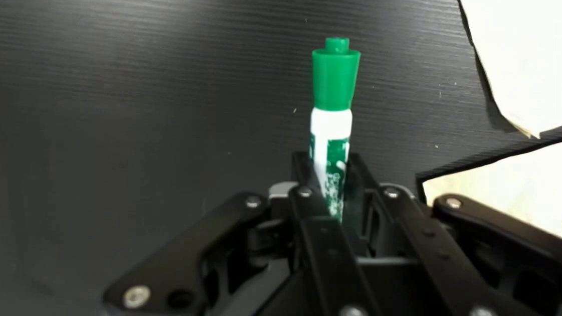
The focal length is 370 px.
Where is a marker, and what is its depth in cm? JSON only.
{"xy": [335, 59], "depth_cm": 13.1}
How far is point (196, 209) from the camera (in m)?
0.29
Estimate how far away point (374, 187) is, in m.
0.13
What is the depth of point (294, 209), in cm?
11.6
